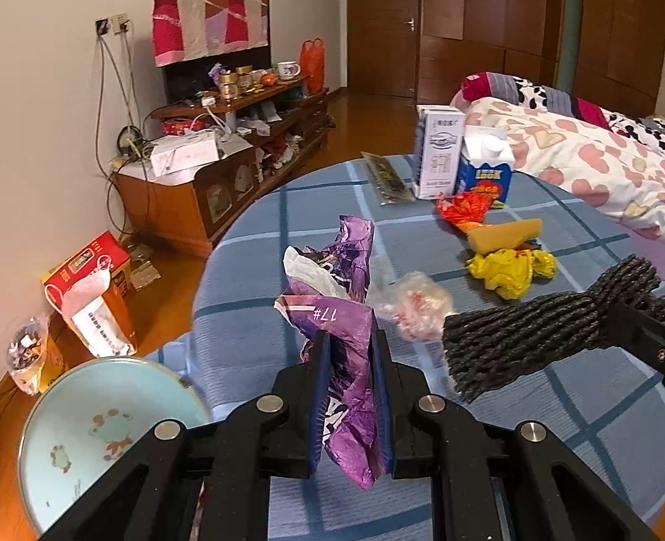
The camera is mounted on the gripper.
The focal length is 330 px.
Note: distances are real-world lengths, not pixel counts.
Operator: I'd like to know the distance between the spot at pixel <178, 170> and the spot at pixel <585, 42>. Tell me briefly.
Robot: approx 141.2 in
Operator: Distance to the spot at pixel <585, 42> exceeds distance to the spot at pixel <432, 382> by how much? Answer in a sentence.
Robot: I'd say 66.3 in.
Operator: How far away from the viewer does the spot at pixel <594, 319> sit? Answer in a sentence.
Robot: The spot at pixel <594, 319> sits about 4.7 in away.
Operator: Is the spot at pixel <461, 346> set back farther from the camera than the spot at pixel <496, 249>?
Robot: No
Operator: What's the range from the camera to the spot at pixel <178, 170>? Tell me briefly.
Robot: Maybe 40.3 in.
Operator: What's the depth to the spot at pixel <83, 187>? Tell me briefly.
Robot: Somewhere near 40.7 in.
